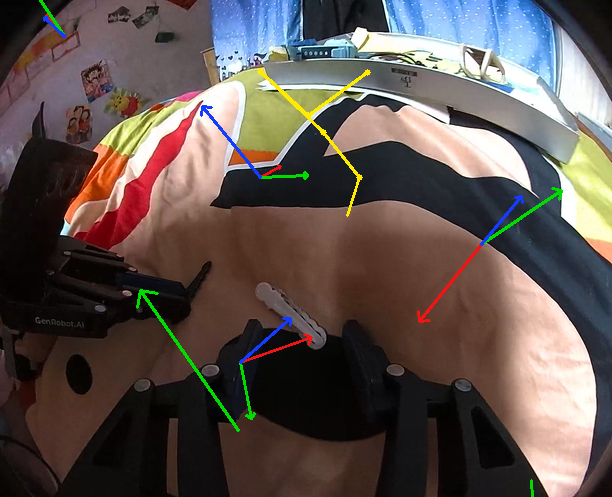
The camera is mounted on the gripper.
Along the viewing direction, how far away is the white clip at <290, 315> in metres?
0.14 m
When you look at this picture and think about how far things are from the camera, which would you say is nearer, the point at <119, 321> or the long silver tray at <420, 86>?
The point at <119, 321>
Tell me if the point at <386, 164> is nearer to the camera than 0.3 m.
Yes
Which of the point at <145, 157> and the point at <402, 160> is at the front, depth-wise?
The point at <402, 160>
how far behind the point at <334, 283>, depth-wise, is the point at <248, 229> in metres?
0.04 m
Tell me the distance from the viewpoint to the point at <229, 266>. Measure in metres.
0.17 m
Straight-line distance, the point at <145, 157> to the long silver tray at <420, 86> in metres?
0.38 m
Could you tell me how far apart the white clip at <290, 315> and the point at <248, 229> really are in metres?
0.08 m
